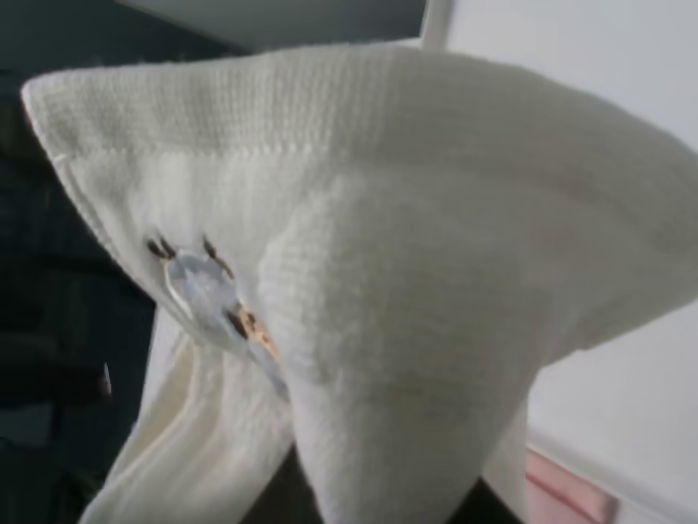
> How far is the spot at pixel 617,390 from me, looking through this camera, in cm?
approx. 30.0 cm
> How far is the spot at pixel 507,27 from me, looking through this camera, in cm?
approx. 36.1 cm
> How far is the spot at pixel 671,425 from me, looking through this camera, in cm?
approx. 28.1 cm
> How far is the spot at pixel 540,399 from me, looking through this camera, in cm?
approx. 33.1 cm
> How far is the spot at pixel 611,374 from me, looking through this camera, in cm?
approx. 30.3 cm
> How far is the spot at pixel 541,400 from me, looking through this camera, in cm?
approx. 33.0 cm
